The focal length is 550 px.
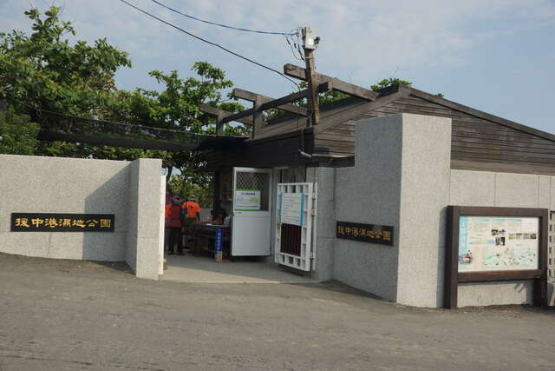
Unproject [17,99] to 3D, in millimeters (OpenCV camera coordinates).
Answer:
(-6394, -2114, 13477)

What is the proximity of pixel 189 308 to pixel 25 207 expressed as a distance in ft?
15.6

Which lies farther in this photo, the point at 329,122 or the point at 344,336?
the point at 329,122

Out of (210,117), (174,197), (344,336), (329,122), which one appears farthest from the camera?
(210,117)

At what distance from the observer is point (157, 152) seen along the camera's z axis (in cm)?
2162

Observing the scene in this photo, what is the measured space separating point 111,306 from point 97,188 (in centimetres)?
416

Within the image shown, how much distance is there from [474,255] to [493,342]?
2.73 meters

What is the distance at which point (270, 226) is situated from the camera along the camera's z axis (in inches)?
537

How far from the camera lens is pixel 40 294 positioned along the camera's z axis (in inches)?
293

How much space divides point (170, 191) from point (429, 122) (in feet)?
25.0

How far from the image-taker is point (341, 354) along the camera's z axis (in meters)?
5.80

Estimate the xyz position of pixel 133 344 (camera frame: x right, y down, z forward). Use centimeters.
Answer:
(-144, 159, 550)

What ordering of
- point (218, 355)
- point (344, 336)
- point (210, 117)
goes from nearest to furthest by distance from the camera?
point (218, 355) < point (344, 336) < point (210, 117)

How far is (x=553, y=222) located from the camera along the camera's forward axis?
1045 centimetres

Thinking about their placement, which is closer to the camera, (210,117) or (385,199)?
(385,199)

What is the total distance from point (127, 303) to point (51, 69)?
11.0m

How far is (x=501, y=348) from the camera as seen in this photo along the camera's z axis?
6676 mm

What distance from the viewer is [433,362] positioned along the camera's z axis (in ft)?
18.9

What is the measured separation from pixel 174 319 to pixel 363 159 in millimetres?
4906

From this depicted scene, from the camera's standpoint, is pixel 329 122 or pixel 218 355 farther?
pixel 329 122

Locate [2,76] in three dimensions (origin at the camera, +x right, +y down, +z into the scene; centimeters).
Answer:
(-685, -272, 1361)

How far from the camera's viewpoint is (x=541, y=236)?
33.1 feet

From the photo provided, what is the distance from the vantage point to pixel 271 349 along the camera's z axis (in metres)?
5.72
